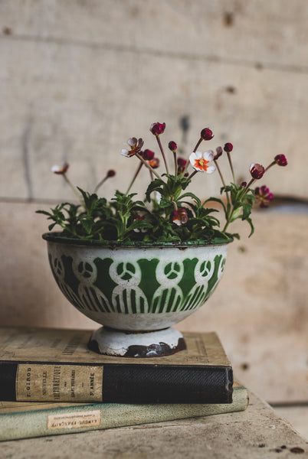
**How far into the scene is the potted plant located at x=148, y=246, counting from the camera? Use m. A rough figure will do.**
0.50 metres

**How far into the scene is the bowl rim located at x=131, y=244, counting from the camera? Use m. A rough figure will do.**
0.50 metres

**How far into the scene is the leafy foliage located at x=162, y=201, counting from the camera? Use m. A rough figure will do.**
0.50 metres

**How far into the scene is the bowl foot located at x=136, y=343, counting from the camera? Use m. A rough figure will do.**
0.53 metres

